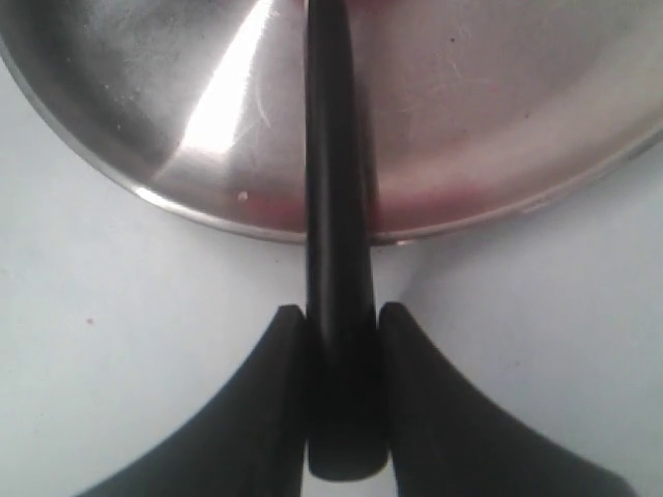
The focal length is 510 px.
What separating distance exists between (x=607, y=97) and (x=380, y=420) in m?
0.116

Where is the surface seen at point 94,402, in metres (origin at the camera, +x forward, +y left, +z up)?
(0.160, 0.073, -0.054)

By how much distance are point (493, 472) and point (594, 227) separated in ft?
0.374

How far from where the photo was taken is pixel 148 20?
173 millimetres

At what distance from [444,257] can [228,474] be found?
10.8 cm

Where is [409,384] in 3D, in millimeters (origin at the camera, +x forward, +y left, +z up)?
(83, -13, -26)

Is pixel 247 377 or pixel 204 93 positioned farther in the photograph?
pixel 204 93

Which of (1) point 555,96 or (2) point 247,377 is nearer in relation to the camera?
(2) point 247,377

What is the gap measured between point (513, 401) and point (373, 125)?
0.092m

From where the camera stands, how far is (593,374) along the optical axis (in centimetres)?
14.8

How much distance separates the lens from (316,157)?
138 millimetres

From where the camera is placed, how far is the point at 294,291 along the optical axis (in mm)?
159

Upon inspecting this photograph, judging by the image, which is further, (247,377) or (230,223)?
(230,223)

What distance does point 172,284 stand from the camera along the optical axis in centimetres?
16.3

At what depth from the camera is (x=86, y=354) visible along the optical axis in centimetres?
16.3

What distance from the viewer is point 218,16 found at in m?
0.171

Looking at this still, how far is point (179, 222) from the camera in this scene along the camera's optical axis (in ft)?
0.547

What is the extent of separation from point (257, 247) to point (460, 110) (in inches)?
3.02

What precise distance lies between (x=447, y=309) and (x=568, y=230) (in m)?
0.043

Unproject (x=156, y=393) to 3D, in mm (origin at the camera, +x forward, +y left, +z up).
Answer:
(158, 53, -51)

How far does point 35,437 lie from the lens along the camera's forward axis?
0.525 feet
